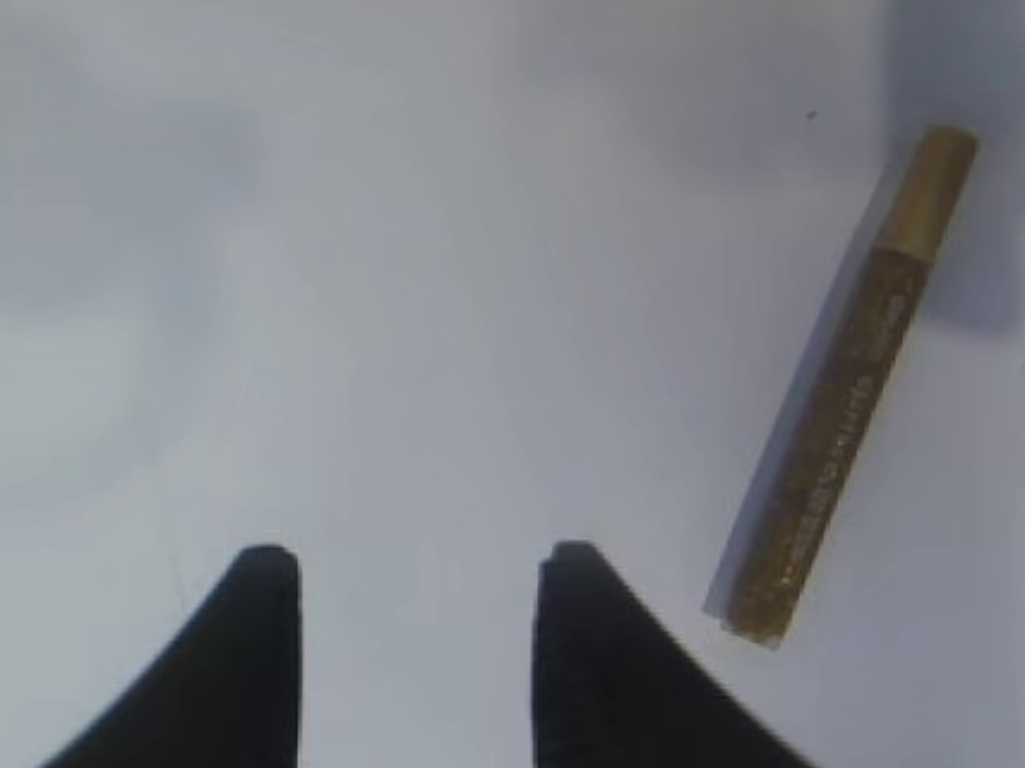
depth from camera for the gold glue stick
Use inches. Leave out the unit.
11.0

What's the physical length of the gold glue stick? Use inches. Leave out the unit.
5.1

